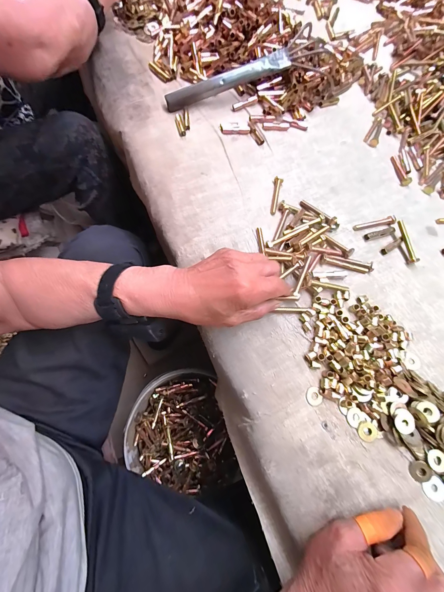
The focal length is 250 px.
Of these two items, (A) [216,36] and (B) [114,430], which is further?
(B) [114,430]

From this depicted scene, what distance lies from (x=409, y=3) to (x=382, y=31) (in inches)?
5.12

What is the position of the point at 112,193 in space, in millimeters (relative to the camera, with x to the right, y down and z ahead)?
(-251, -236, 581)

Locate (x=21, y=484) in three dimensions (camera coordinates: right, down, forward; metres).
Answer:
(-0.202, 0.190, 0.254)

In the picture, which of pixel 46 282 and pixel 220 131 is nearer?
pixel 46 282

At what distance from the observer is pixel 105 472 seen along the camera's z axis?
0.380 metres

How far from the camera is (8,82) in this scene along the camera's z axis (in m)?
0.494

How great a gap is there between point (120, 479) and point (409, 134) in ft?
2.606

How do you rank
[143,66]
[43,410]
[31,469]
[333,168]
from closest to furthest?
1. [31,469]
2. [43,410]
3. [333,168]
4. [143,66]

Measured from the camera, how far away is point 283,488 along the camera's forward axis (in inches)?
10.87

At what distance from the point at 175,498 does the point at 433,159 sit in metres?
0.733

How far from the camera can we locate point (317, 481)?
0.269 meters

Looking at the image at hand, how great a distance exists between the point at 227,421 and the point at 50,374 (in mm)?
254

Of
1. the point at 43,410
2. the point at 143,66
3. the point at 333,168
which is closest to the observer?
the point at 43,410

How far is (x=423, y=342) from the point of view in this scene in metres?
0.329

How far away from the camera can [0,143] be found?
18.06 inches

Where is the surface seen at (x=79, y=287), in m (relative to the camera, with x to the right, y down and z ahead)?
(-0.155, -0.010, 0.275)

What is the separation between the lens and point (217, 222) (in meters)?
0.371

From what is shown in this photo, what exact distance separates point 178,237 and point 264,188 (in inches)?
6.47

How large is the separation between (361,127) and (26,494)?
0.729 m

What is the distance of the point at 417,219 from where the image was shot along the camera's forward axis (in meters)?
0.394

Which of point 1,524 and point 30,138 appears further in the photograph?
point 30,138

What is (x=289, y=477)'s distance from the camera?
0.898 feet
